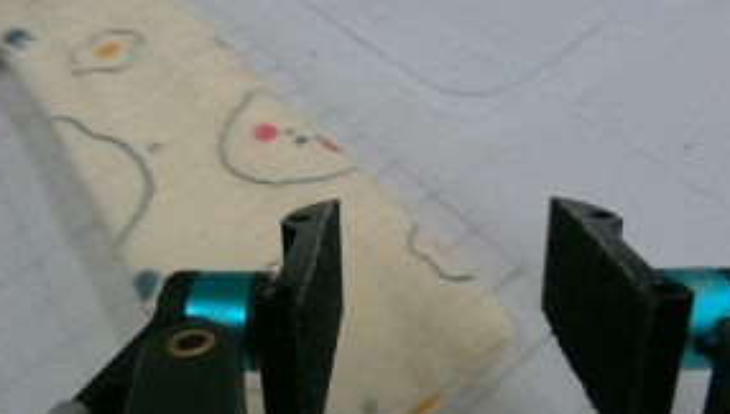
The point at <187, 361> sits 6 cm from the camera.
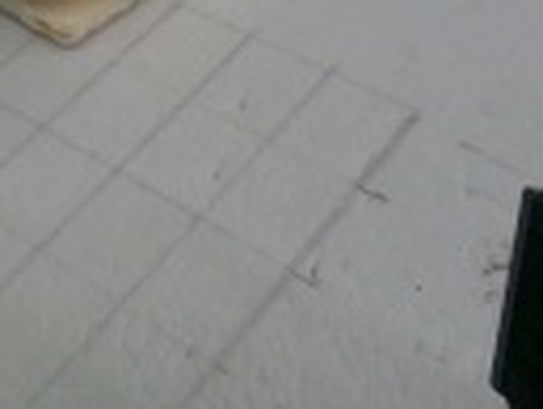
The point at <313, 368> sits 16 cm from the camera.
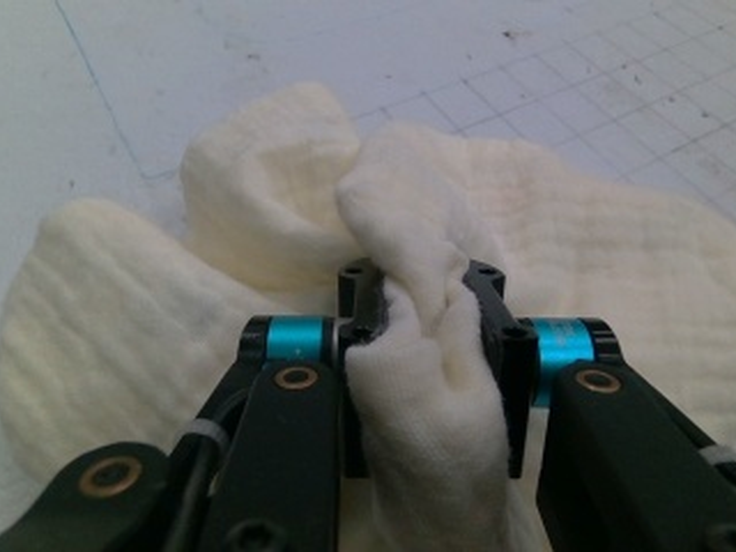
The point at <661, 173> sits 18 cm from the camera.
